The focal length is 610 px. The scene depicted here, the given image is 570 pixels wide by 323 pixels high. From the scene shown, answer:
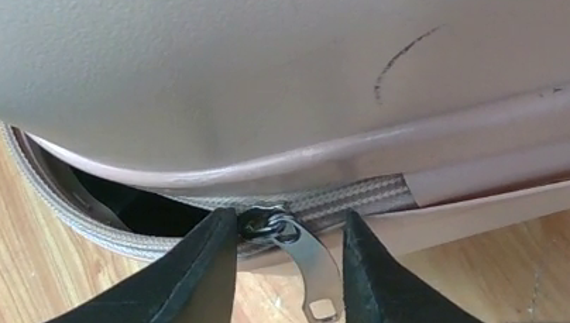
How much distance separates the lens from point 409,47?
9.6 centimetres

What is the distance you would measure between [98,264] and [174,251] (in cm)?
21.1

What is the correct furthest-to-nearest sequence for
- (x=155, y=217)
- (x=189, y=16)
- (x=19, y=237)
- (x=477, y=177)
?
(x=19, y=237) > (x=155, y=217) > (x=477, y=177) > (x=189, y=16)

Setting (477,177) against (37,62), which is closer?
(37,62)

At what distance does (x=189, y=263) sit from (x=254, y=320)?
17.2cm

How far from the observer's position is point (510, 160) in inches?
5.15

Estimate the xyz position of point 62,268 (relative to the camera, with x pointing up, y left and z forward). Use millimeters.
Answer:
(-55, 114, 317)

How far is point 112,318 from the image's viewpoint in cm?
8.4

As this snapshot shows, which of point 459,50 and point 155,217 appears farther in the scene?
point 155,217

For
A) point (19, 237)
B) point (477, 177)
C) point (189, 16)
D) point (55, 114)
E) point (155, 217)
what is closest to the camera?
point (189, 16)

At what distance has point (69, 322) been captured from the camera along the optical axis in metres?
0.083

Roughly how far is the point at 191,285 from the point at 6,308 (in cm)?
27.0

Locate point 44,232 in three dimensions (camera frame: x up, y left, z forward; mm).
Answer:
(-37, 127, 327)

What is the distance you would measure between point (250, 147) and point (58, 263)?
232 millimetres

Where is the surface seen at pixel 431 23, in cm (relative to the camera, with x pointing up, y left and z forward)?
(2.1, -2.2, 9.2)

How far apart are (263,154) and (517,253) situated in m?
0.153

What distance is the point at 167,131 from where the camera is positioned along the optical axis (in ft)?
0.384

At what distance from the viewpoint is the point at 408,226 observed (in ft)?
0.503

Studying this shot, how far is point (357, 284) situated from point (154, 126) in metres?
0.047

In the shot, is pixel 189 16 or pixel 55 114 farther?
pixel 55 114

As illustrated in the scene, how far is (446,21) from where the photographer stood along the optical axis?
0.299 feet

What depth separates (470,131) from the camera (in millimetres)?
118

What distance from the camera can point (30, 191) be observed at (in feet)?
1.105
